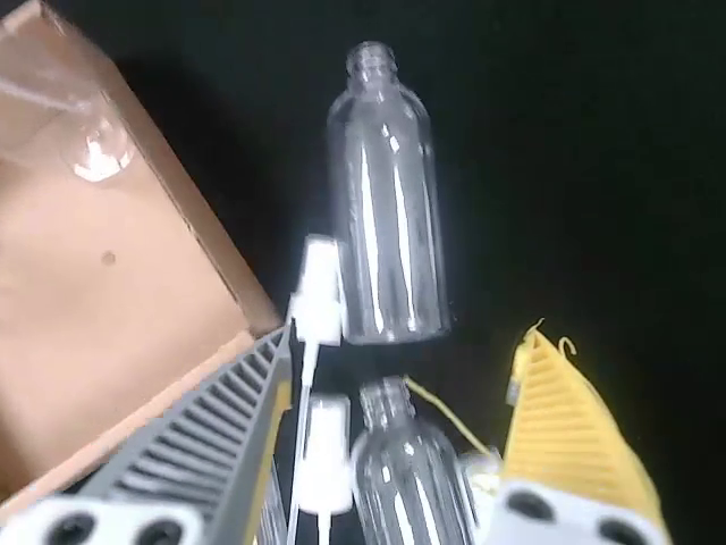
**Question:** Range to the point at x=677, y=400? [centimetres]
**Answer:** 20.5 centimetres or so.

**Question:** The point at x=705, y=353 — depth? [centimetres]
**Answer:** 20.5 centimetres from the camera.

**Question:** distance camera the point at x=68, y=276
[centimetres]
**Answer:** It's 25.2 centimetres away.

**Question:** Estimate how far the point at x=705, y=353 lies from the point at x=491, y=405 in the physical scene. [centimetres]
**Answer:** The distance is about 8.6 centimetres.

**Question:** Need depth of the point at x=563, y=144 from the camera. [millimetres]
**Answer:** Around 219 millimetres.

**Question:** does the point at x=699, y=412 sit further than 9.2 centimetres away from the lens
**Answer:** Yes.

